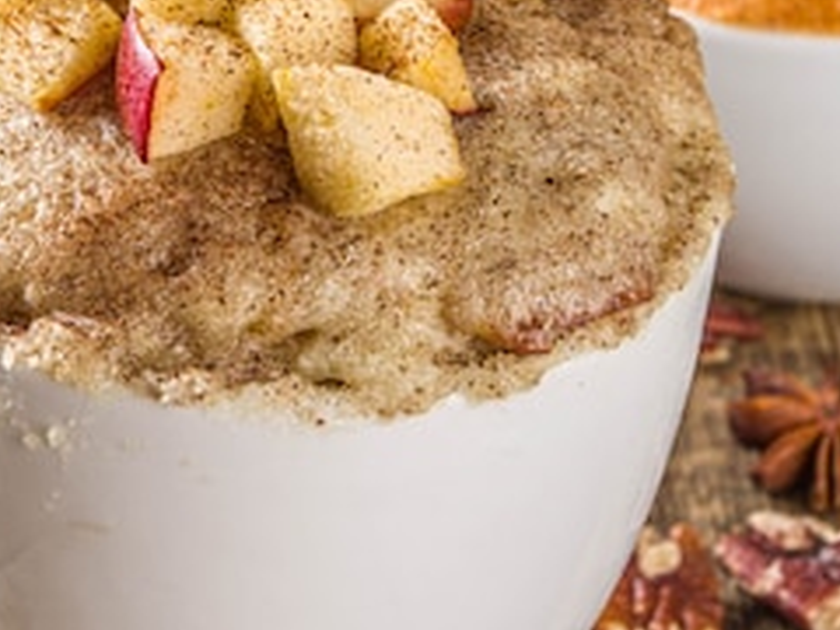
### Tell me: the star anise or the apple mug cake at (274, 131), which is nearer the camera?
apple mug cake

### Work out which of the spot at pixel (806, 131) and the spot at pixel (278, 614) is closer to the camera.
spot at pixel (278, 614)

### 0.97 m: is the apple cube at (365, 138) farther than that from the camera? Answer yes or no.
No.

